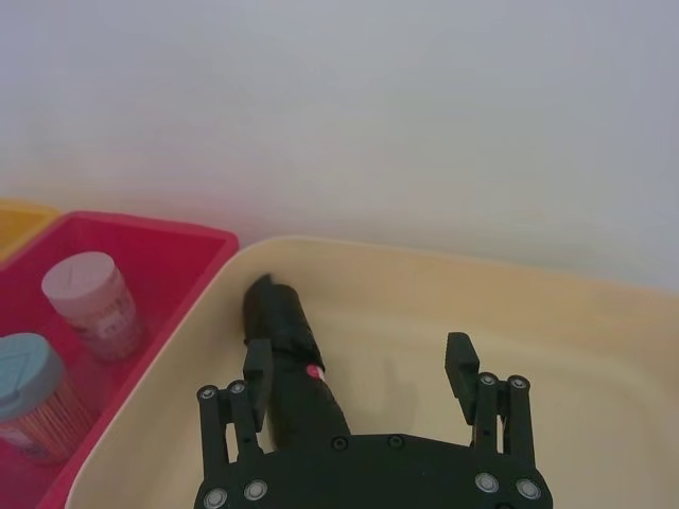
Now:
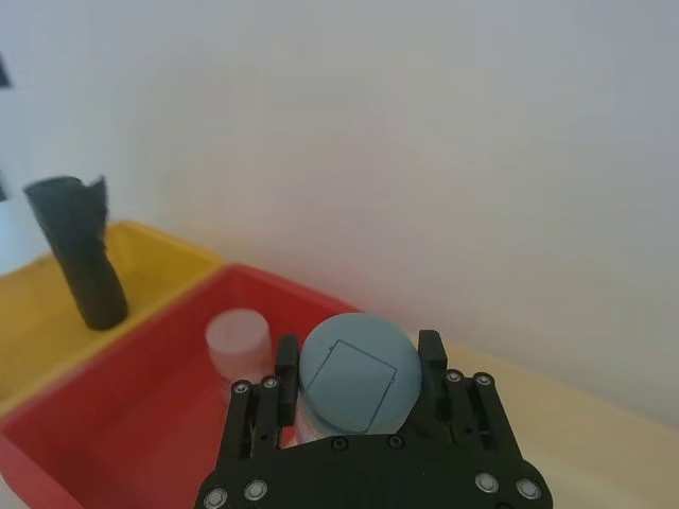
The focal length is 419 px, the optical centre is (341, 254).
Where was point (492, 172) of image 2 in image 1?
[273, 16]
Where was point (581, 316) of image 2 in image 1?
[400, 149]
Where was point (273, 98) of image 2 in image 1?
out of view
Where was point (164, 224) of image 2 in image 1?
out of view
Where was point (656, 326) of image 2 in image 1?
[460, 138]
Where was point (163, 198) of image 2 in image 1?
out of view
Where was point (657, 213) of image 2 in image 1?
[427, 19]
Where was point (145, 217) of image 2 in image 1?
out of view
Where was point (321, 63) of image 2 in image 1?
out of view
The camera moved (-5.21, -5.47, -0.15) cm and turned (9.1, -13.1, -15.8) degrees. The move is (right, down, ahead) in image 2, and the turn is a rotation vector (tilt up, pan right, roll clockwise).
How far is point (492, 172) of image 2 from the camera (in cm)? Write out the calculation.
Same point in image 1: (273, 16)
Lens distortion: small
With the camera's turn undone = (273, 16) rotated by (-9.1, 13.1, 15.8) degrees = (424, 100)
Disparity in y = 100 - 172 = -72 px
Pixels from centre = 100 - 254 = -154 px
Depth = (focal length * move down - pixels from centre * move ahead) / disparity = (419 * (-5.47) - (-154) * (-0.15)) / (-72) = (-2291.93 - 23.1) / (-72) = -2315.03 / (-72) = 32.2 cm
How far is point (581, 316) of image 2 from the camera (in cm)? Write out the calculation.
Same point in image 1: (400, 149)
Lens distortion: small
With the camera's turn undone = (400, 149) rotated by (-9.1, 13.1, 15.8) degrees = (518, 247)
Disparity in y = 247 - 316 = -69 px
Pixels from centre = 247 - 254 = -7 px
Depth = (focal length * move down - pixels from centre * move ahead) / disparity = (419 * (-5.47) - (-7) * (-0.15)) / (-69) = (-2291.93 - 1.05) / (-69) = -2292.98 / (-69) = 33.2 cm
